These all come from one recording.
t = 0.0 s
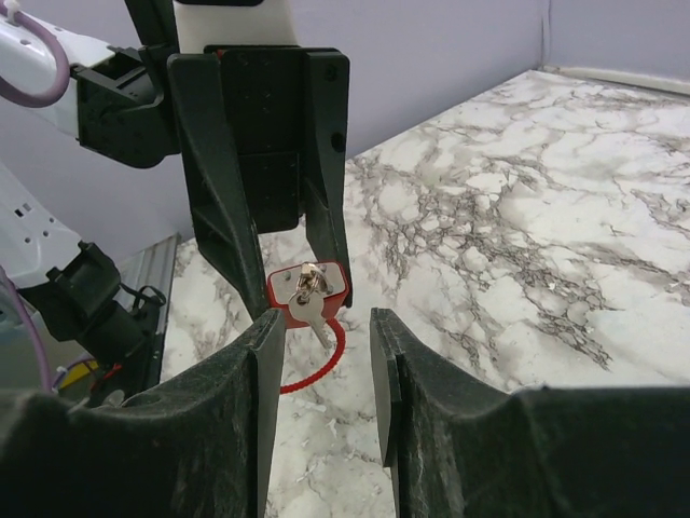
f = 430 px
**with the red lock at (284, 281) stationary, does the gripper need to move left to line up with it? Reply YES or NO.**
YES.

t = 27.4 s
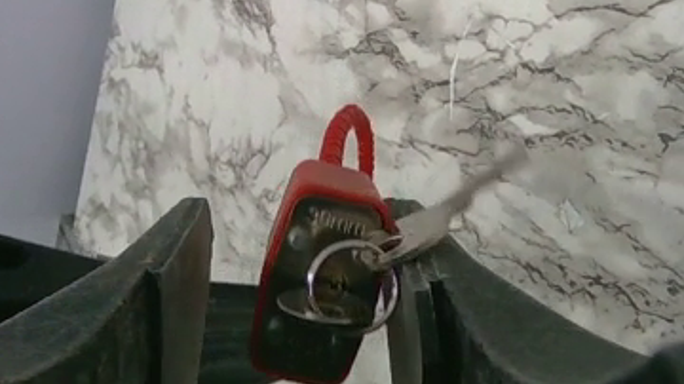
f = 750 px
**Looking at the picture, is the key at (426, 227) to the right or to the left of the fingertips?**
right

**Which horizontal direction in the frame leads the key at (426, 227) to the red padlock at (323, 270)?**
left

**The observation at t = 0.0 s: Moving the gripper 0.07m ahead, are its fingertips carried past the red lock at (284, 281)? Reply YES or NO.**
YES.

